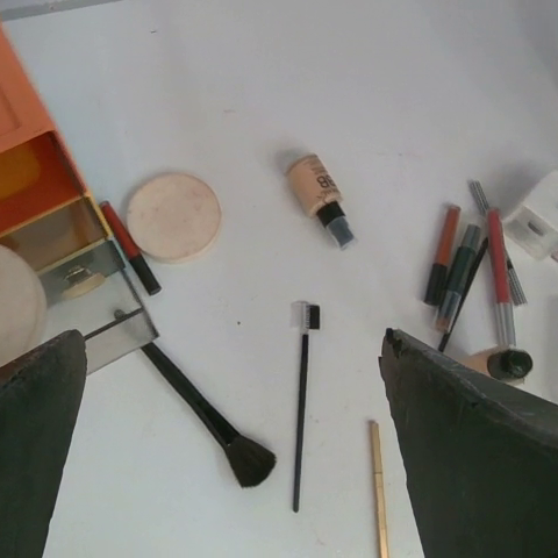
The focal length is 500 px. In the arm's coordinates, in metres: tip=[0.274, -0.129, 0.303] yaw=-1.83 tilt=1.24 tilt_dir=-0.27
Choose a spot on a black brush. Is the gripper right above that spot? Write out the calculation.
Black brush: at (201, 406)
Where the gripper would land: (226, 421)
Offset right in the picture ~ -0.022 m
Offset up in the picture ~ 0.012 m
Picture right, in the arm's axes = (cos(yaw), sin(yaw)) = (cos(-1.83), sin(-1.83)) = (-0.256, -0.967)
Picture up, in the arm's axes = (-sin(yaw), cos(yaw)) = (0.967, -0.256)
Move = offset right * picture right + offset up * picture up = -0.022 * (-0.256, -0.967) + 0.012 * (0.967, -0.256) = (0.017, 0.018) m
New position = tip + move = (0.274, -0.129) + (0.017, 0.018) = (0.291, -0.111) m
Distance to move = sqrt(0.017**2 + 0.018**2) = 0.025 m
Lined up (within 0.02 m)? 0.025 >= 0.02, so no
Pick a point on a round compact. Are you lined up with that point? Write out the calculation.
Round compact: at (173, 216)
Where the gripper would land: (226, 421)
Offset right in the picture ~ -0.051 m
Offset up in the picture ~ 0.186 m
Picture right, in the arm's axes = (cos(yaw), sin(yaw)) = (cos(-1.83), sin(-1.83)) = (-0.256, -0.967)
Picture up, in the arm's axes = (-sin(yaw), cos(yaw)) = (0.967, -0.256)
Move = offset right * picture right + offset up * picture up = -0.051 * (-0.256, -0.967) + 0.186 * (0.967, -0.256) = (0.193, 0.002) m
New position = tip + move = (0.274, -0.129) + (0.193, 0.002) = (0.467, -0.127) m
Distance to move = sqrt(0.193**2 + 0.002**2) = 0.193 m
Lined up (within 0.02 m)? 0.193 >= 0.02, so no
